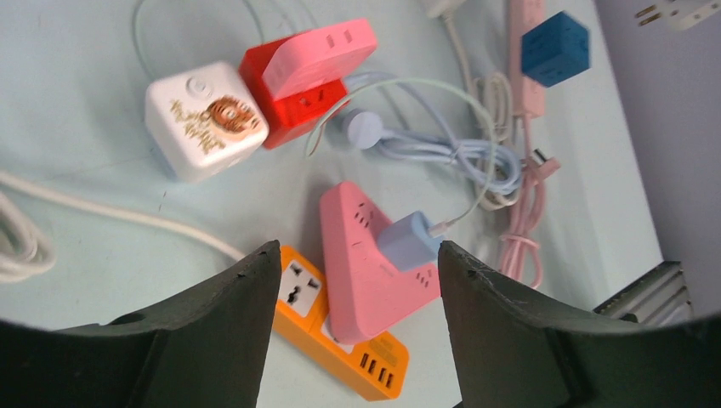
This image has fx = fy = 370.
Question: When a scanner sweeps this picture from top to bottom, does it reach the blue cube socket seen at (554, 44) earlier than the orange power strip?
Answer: yes

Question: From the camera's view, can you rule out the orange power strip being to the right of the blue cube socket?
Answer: yes

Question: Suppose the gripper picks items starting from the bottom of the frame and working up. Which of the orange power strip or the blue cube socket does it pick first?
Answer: the orange power strip

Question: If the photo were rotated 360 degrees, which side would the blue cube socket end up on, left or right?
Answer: right

